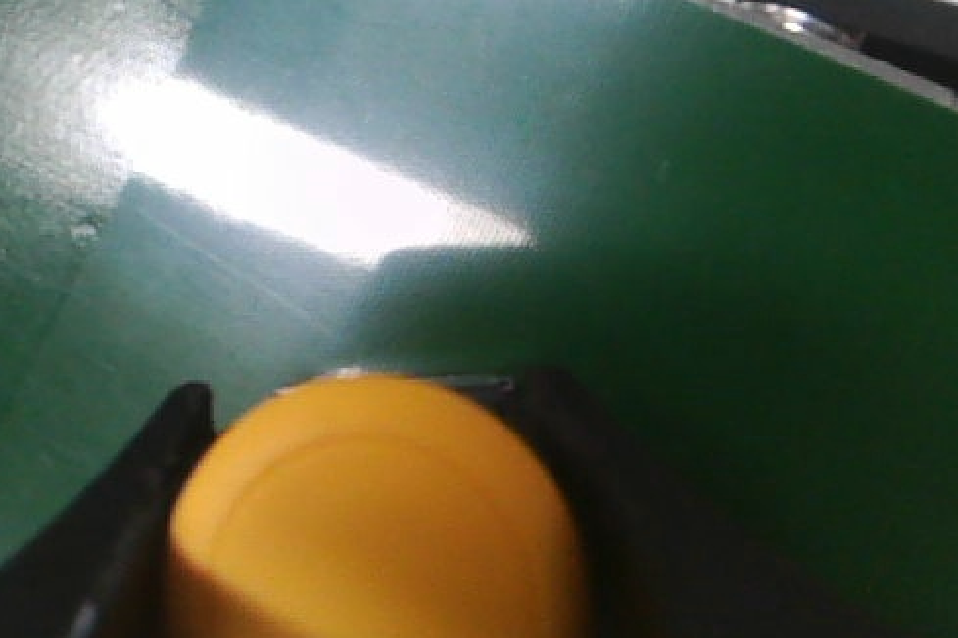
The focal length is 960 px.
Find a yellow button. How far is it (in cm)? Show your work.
Position in the image: (371, 535)
Opposite edges: (171, 530), (574, 530)
Apparent span = 574 - 171 = 403 px
Actual span ≈ 3.6 cm
Distance = focal length * actual span / apparent span = 960 * 3.6 / 403 = 8.6 cm
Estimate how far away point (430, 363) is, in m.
0.160
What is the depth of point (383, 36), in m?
0.166
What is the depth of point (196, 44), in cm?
17.1
